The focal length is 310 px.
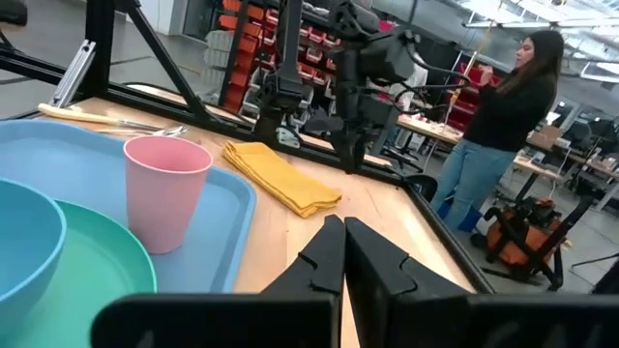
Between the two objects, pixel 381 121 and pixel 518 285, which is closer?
pixel 381 121

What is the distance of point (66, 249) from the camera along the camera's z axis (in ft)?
0.885

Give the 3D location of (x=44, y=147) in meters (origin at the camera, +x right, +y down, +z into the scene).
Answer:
(-0.351, -0.037, 0.408)

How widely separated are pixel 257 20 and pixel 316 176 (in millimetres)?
2055

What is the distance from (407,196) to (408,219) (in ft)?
0.400

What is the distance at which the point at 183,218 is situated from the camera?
308 mm

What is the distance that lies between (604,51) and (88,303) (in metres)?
6.040

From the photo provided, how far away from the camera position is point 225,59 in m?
2.456

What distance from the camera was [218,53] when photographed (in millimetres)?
2446

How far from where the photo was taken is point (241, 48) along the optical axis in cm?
238.7

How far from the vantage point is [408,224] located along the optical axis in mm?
586

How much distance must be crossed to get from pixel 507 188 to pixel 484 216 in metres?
1.249

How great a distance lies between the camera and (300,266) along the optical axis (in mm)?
68

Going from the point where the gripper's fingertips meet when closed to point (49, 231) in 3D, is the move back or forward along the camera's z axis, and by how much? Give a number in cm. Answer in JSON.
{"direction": "forward", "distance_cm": 10.7}

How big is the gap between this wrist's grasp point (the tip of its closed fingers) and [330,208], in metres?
0.434

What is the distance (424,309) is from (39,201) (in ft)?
0.905

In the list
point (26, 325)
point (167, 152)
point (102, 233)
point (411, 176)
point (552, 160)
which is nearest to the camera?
point (26, 325)

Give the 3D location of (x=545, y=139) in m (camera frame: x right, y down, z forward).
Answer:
(2.440, -0.376, 3.228)

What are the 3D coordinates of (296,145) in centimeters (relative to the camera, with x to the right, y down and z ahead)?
(-3.3, -6.8, 70.9)

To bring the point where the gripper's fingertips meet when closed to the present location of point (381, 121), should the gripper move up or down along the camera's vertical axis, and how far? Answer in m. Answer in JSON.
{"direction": "up", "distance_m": 0.106}

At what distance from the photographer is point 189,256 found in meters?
0.329

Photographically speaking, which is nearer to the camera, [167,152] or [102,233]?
[102,233]

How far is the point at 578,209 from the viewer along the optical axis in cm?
204.3

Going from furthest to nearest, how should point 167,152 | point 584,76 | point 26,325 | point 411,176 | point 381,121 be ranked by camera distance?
1. point 584,76
2. point 411,176
3. point 381,121
4. point 167,152
5. point 26,325

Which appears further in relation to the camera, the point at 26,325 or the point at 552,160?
the point at 552,160

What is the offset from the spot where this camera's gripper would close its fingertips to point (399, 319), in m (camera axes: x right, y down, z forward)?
(0.004, 0.006, -0.057)

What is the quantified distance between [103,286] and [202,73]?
255.0 centimetres
